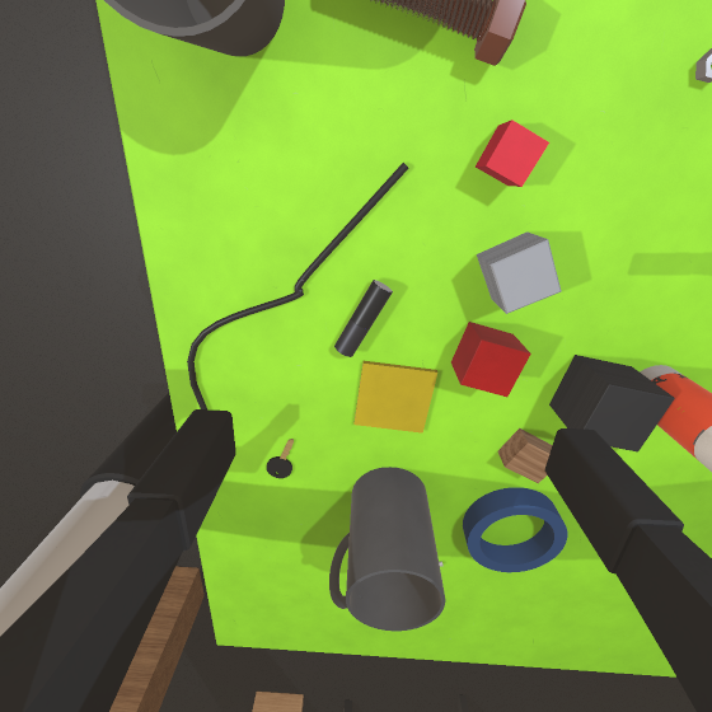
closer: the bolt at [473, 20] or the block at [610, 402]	The bolt
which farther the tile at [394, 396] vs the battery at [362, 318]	The tile
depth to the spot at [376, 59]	240 millimeters
